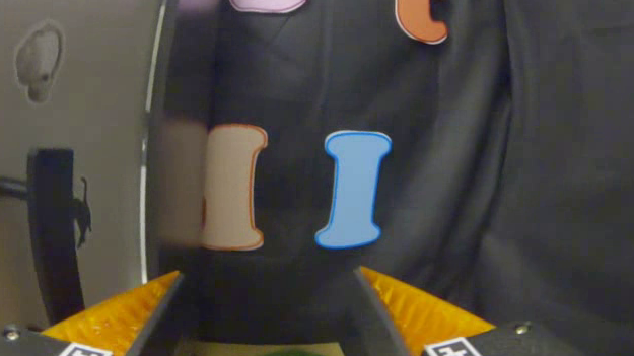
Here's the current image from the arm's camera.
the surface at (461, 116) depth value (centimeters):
75.8
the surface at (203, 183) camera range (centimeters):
64.7
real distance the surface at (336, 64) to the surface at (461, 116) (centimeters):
35.1
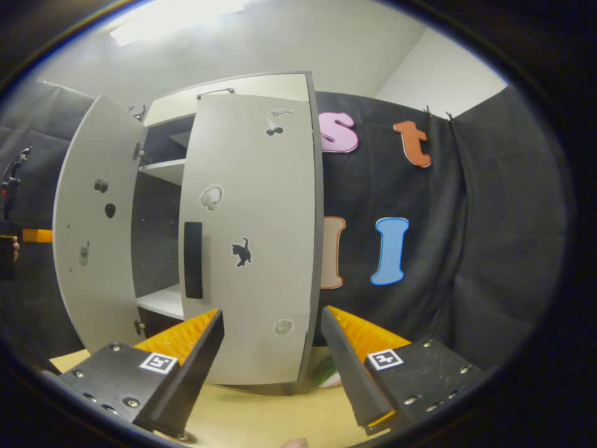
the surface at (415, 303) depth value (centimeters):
76.9
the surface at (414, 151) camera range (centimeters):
75.2
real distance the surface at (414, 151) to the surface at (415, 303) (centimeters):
79.8
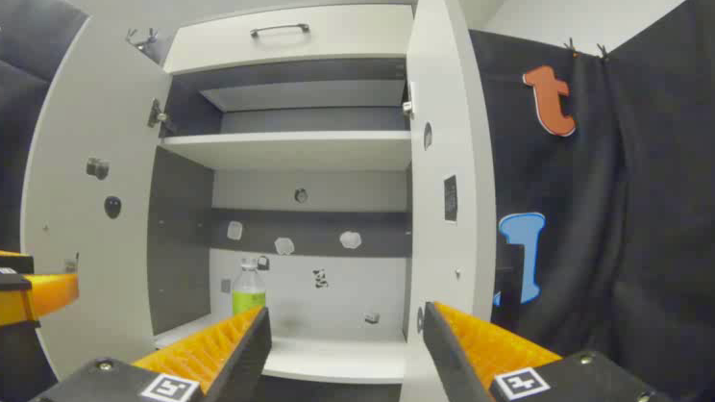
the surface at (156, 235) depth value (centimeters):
48.3
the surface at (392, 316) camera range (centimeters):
67.4
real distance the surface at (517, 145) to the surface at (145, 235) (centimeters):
95.8
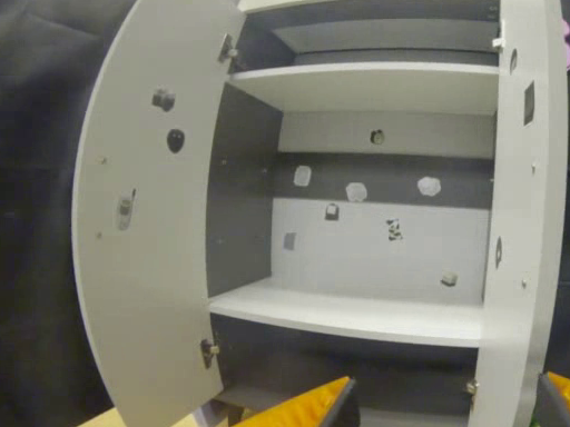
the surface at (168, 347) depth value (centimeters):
51.4
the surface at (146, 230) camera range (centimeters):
48.3
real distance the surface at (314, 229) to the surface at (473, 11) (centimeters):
59.6
